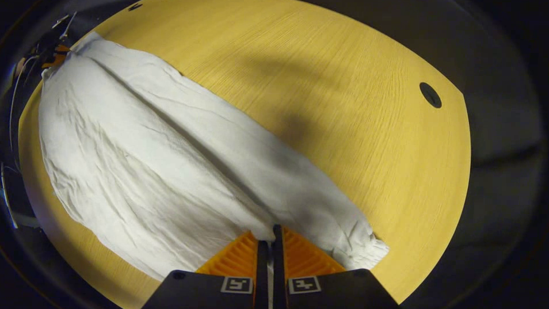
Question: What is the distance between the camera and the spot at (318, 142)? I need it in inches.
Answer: 6.3 in

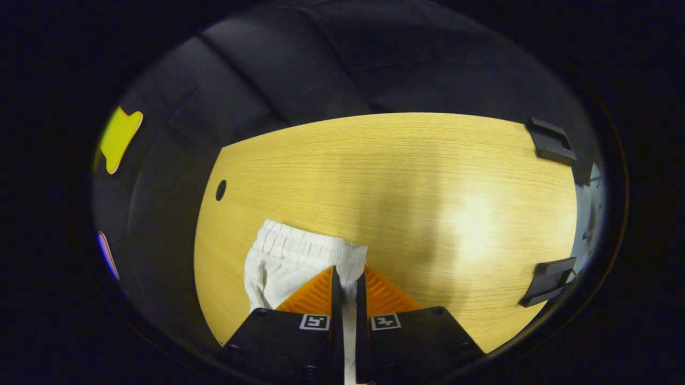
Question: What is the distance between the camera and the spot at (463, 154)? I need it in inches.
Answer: 5.3 in

